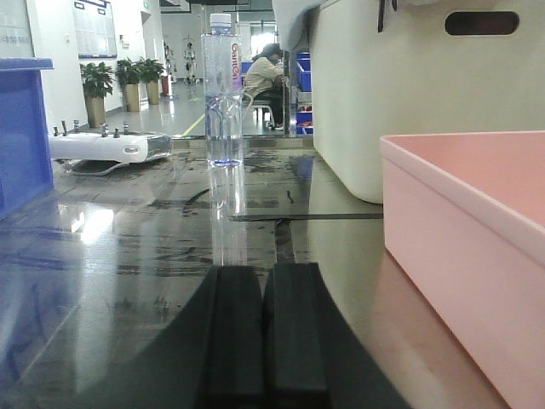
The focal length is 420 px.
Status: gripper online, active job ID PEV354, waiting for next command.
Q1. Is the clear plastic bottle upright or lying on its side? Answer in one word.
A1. Upright

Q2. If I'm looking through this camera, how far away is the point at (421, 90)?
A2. 17.0 inches

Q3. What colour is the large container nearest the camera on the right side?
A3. The container nearest the camera on the right is pink.

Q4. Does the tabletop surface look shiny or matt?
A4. The tabletop looks shiny, with clear reflections on it.

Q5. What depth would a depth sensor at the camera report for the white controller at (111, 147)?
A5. 24.0 inches

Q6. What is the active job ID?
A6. PEV354

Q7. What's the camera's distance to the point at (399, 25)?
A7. 16.2 inches

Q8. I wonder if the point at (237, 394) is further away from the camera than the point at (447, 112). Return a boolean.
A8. false

